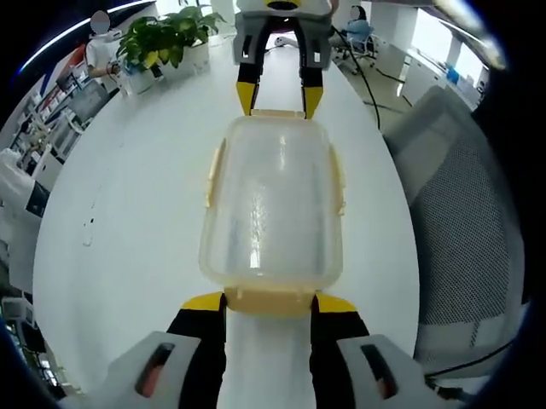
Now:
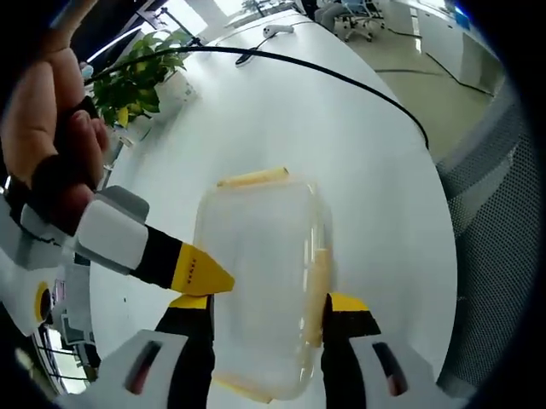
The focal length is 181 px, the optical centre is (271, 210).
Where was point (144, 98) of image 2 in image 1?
[173, 51]
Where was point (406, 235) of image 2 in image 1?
[366, 160]
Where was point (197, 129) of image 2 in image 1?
[212, 89]
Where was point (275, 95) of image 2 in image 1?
[283, 82]
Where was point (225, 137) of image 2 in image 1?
hidden
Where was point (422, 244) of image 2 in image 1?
[377, 166]
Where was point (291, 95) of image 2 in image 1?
[294, 85]
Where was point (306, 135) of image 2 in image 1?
hidden
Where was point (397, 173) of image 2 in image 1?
[360, 133]
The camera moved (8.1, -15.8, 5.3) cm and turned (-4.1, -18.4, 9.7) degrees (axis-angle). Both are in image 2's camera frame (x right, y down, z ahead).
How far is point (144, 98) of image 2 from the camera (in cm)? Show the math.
In image 1: (173, 51)
Lens distortion: too large to triangulate
Depth by eye: about 33.1 cm
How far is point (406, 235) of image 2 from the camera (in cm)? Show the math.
In image 1: (366, 160)
Lens distortion: too large to triangulate
Depth by eye: about 14.2 cm
